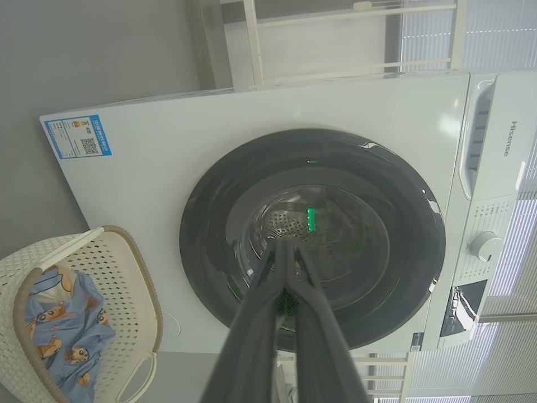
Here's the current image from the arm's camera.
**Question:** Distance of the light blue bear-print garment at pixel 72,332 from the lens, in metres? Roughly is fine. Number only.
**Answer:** 0.42

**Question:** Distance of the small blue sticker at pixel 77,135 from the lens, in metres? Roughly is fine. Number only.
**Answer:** 0.44

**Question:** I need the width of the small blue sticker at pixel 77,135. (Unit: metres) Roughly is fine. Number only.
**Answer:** 0.07

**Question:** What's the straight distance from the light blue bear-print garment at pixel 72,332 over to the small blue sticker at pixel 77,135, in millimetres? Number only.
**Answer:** 315

